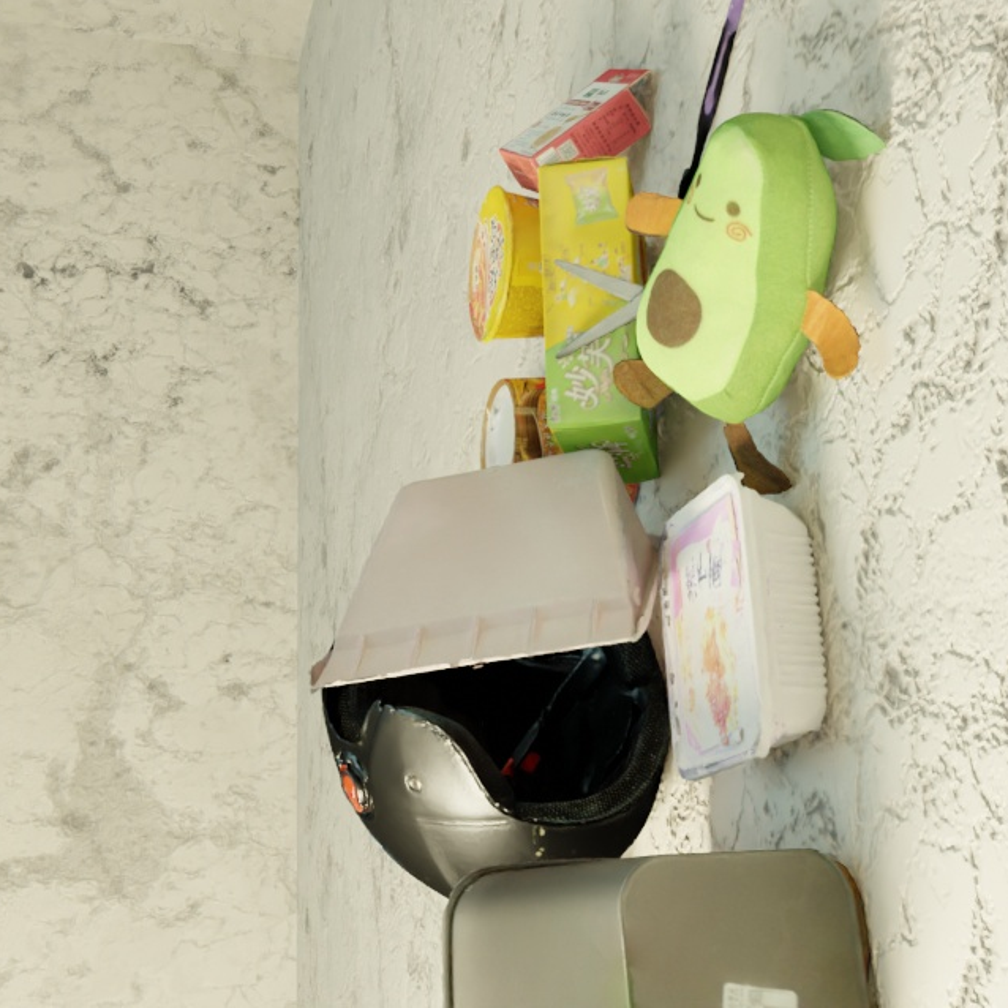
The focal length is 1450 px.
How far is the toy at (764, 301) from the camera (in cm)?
89.4
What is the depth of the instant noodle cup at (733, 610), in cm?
90.7
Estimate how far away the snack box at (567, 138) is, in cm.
124.3
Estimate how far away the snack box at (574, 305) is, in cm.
110.2
